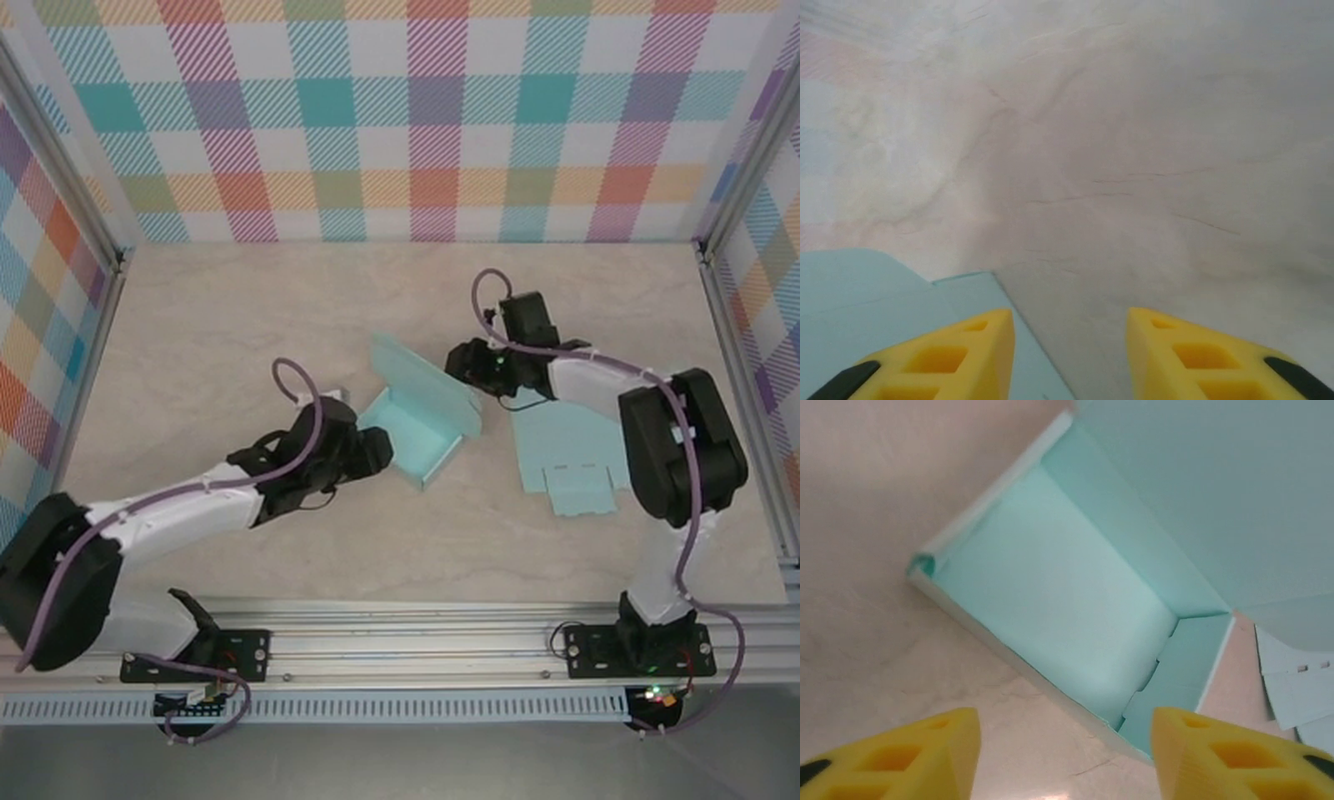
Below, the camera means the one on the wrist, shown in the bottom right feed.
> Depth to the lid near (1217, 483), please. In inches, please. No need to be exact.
around 6 inches
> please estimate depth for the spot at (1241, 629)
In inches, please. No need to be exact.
around 10 inches
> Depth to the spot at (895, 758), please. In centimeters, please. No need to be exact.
around 7 centimeters
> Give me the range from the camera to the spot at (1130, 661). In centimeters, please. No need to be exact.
around 21 centimeters
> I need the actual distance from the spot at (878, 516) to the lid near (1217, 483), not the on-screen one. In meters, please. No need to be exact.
around 0.15 meters
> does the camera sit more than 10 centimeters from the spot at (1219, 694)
yes
